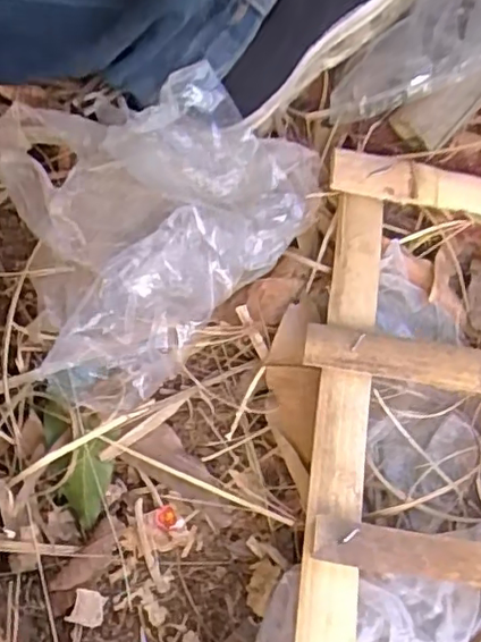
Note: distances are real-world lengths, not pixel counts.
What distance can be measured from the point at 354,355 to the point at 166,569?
0.564 ft

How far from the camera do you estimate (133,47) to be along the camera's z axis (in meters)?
0.47

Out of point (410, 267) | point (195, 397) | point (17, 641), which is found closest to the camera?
point (17, 641)

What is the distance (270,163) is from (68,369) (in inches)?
7.91

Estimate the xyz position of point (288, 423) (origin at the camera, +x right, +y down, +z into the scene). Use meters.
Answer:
(0.030, 0.064, 0.413)

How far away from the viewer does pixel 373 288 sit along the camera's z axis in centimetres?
45.7

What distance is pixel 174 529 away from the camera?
0.39 meters

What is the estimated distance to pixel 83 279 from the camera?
0.44 m

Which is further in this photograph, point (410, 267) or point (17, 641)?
point (410, 267)

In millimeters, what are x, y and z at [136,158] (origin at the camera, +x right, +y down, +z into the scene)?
(-67, -101, 456)

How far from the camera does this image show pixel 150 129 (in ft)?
1.50

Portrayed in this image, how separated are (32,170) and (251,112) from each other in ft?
0.54

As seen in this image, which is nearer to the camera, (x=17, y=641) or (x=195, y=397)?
(x=17, y=641)

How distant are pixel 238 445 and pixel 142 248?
13.6 centimetres

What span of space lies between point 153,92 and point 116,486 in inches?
10.95

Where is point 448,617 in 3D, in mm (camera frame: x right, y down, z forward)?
(116, 165, 354)

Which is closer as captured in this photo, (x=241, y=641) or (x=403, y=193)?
(x=241, y=641)

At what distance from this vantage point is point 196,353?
449 millimetres

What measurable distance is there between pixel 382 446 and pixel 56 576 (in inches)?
8.34

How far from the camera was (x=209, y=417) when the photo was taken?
17.26 inches

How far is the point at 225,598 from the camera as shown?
0.38 m

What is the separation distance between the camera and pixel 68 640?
36.4 cm

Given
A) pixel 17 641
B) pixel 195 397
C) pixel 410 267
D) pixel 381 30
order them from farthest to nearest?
1. pixel 381 30
2. pixel 410 267
3. pixel 195 397
4. pixel 17 641
